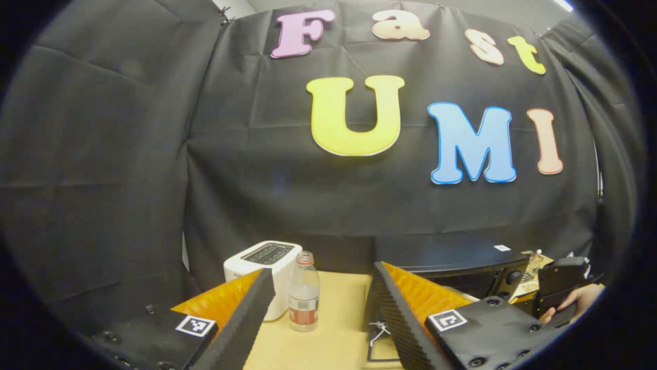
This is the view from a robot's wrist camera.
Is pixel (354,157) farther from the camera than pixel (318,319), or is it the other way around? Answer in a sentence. Pixel (354,157) lies farther out.
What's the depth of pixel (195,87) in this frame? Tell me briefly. Estimated at 729 millimeters.
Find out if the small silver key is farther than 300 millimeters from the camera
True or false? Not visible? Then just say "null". null
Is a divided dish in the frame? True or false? false
